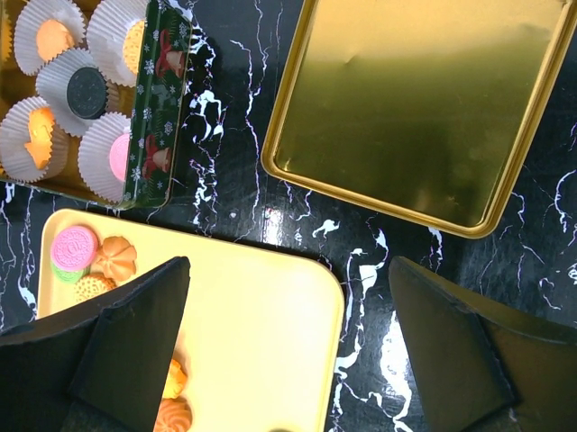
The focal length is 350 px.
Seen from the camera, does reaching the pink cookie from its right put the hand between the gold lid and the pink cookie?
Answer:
yes
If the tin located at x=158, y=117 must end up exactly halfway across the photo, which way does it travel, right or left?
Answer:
right
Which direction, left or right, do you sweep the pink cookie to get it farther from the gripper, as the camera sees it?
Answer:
left
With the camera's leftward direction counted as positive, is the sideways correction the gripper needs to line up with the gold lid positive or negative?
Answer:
negative
